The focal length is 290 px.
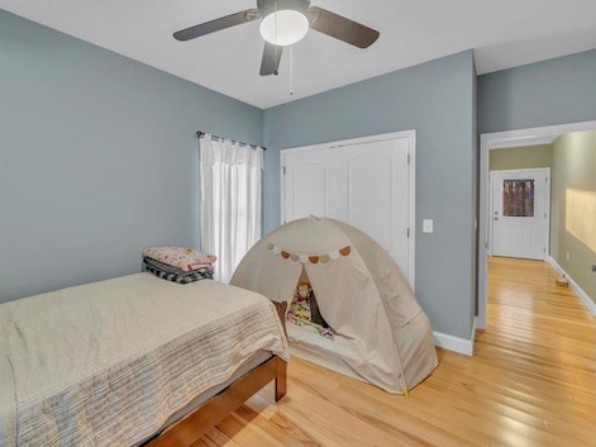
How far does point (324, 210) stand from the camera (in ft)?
11.1

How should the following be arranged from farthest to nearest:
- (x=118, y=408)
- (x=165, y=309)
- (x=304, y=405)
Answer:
(x=304, y=405) > (x=165, y=309) > (x=118, y=408)

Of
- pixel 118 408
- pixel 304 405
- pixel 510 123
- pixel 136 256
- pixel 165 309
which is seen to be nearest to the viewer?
pixel 118 408

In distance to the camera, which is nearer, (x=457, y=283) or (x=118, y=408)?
(x=118, y=408)

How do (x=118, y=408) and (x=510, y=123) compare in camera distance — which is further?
(x=510, y=123)

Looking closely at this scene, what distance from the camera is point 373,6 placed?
1860mm

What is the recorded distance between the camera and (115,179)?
224cm

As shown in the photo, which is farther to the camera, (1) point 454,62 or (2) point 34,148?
(1) point 454,62

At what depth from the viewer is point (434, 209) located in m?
2.82

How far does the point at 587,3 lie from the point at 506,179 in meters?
5.60

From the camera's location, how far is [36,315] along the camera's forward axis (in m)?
1.46

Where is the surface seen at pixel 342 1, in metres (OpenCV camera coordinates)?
(0.26, -1.37, 1.78)

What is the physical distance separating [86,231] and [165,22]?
1631 millimetres

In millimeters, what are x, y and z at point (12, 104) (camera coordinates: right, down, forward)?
(-1867, -777, 1627)

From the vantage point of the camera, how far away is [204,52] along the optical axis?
88.7 inches

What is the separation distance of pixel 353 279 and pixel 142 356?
1600 millimetres

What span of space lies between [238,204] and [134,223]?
1.25 meters

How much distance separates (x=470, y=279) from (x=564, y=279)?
353cm

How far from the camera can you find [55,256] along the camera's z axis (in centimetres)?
190

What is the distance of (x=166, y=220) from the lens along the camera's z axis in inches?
105

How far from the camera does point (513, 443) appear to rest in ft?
6.01

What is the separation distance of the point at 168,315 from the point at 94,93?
183 centimetres

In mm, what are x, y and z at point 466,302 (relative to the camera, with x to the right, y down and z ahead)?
(1363, 635, 2740)
